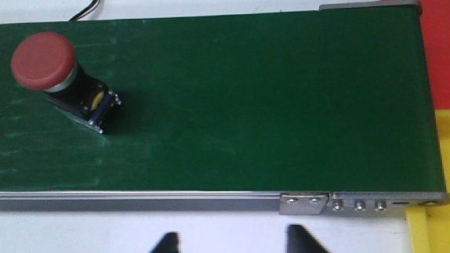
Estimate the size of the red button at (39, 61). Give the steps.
Physical size ≈ 3.6 cm
Opposite edges: (14, 74), (72, 45)
Size in pixels = √((72 − 14)² + (74 − 45)²) = 65 px
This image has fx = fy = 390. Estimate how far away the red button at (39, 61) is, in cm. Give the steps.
Distance = focal length × physical size / size in pixels = 390 × 3.6 / 65 = 21.6 cm
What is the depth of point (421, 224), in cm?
29.0
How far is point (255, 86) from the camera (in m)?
0.293
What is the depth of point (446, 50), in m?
0.368
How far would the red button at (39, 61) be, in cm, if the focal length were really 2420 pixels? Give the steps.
Distance = focal length × physical size / size in pixels = 2420 × 3.6 / 65 = 134.0 cm
